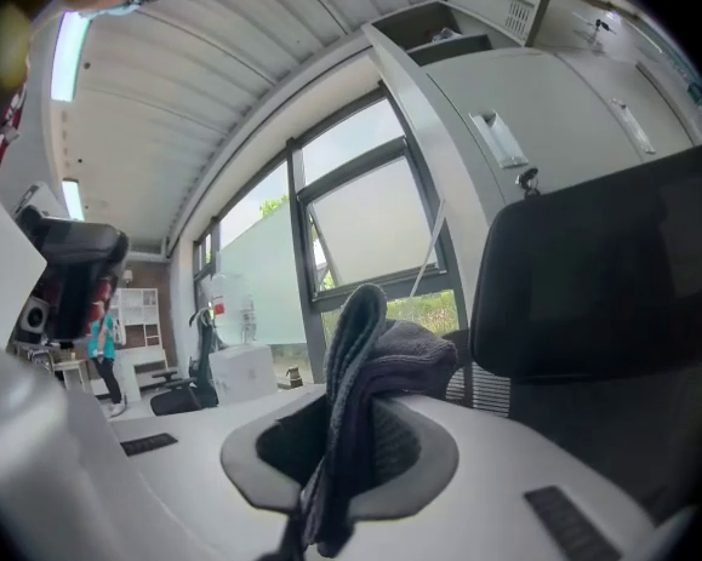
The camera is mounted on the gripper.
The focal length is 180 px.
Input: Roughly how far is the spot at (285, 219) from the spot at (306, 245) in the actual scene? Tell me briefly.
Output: The straight-line distance between the spot at (285, 219) and the spot at (306, 245) is 0.40 meters.
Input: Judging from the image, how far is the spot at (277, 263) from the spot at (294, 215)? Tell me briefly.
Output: The straight-line distance between the spot at (277, 263) and the spot at (294, 215) is 0.45 meters.
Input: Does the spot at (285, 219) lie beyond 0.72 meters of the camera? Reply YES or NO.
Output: YES
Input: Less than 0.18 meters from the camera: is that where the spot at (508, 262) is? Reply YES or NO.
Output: YES
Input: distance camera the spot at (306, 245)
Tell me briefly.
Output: From the viewpoint of this photo, the spot at (306, 245) is 1.32 meters away.
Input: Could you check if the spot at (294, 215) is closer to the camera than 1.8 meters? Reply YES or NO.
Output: YES
